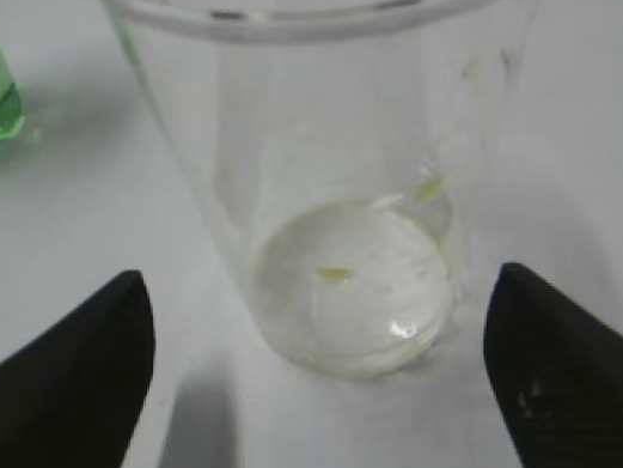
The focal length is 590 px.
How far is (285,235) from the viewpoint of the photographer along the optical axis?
16.5 centimetres

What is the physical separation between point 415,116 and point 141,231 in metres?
0.095

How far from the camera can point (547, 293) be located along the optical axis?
106mm

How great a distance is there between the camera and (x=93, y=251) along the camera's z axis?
16.7 cm

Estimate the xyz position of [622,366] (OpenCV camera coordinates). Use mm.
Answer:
(44, 19, 83)

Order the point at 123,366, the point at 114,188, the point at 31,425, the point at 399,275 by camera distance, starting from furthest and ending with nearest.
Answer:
the point at 114,188, the point at 399,275, the point at 123,366, the point at 31,425

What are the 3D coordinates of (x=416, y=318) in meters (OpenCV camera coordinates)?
(0.025, 0.020, 0.143)

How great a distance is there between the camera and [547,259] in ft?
0.495

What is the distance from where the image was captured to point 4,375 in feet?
0.272

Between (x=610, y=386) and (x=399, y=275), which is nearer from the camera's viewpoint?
(x=610, y=386)

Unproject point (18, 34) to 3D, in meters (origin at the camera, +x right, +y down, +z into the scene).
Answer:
(-0.127, -0.087, 0.255)

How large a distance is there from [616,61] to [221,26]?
0.154 metres

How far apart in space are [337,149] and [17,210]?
9.9 centimetres

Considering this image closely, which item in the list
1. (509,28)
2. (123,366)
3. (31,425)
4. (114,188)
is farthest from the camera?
(509,28)

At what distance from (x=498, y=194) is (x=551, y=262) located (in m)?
0.026

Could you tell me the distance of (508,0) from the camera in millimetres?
239

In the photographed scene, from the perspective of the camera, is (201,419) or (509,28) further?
(509,28)

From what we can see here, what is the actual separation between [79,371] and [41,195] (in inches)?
4.39

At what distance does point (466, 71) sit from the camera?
0.209 meters

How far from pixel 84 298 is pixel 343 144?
0.089m

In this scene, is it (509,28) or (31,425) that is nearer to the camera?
(31,425)

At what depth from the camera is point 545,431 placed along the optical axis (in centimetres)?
10.0

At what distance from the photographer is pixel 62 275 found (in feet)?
0.531
